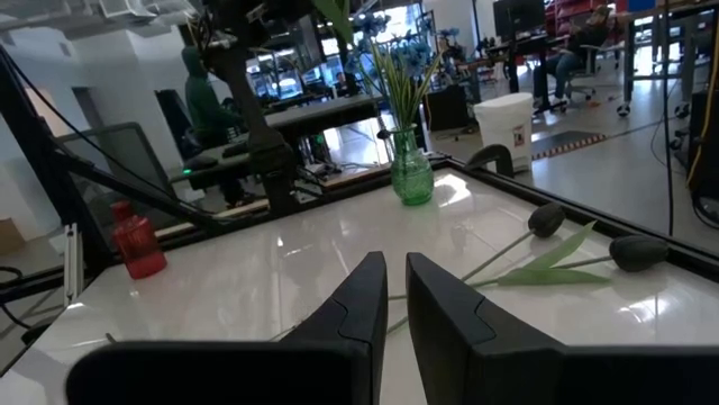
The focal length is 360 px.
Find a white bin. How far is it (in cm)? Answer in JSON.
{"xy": [502, 114], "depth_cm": 294.0}
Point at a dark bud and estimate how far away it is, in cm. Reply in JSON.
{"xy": [637, 252], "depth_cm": 34.5}
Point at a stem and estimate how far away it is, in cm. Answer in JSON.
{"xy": [500, 253], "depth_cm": 43.0}
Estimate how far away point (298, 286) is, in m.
0.47
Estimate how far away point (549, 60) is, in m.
4.73
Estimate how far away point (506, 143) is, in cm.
305.2
